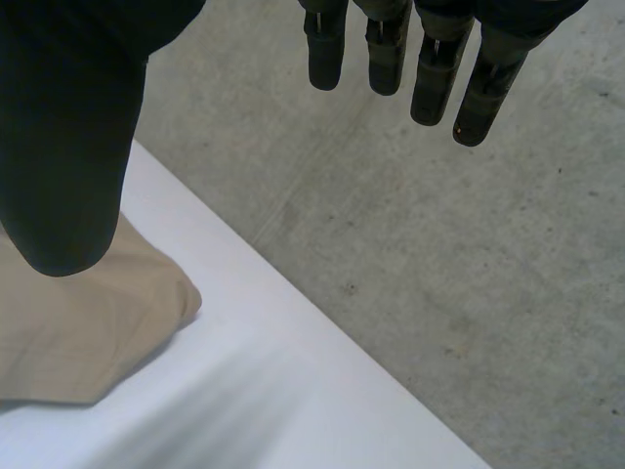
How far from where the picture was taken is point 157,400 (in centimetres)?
36.9

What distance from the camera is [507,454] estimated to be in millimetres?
651

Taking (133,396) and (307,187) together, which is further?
(307,187)

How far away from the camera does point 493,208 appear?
0.63 m

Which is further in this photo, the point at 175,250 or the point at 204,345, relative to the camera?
the point at 175,250

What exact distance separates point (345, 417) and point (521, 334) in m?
0.33

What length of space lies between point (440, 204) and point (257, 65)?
0.44 m

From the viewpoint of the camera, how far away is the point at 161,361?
41.3 cm

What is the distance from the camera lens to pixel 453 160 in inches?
25.31

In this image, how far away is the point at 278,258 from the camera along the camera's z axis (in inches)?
30.35

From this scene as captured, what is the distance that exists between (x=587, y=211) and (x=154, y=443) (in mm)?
650

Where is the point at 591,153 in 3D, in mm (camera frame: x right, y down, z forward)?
(426, -117, 575)

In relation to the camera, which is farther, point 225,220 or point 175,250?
point 225,220

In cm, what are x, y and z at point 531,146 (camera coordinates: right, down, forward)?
(35.1, -13.4, 60.1)

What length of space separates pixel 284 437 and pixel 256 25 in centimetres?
71.2

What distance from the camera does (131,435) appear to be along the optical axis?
1.083 feet

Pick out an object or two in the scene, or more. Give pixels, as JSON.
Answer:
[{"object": "shorts", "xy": [108, 323]}]

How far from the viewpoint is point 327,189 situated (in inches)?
28.50
